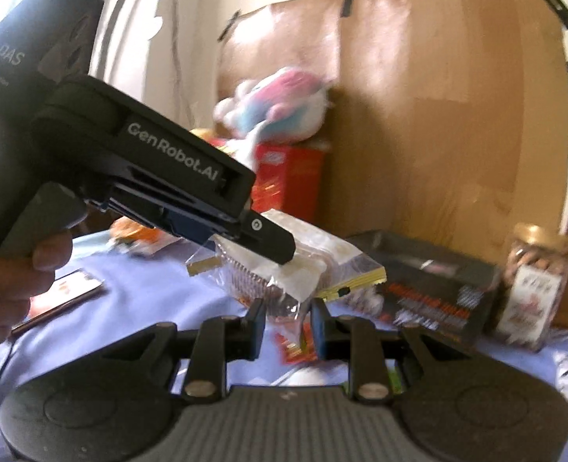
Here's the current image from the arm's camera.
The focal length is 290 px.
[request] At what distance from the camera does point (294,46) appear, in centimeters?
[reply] Approx. 50.7 cm
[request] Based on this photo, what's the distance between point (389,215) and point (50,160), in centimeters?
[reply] Approx. 45.8 cm
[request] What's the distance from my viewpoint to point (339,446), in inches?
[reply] Approx. 1.6 in
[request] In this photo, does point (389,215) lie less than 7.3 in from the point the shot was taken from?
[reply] Nope
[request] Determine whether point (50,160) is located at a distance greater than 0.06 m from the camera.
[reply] Yep
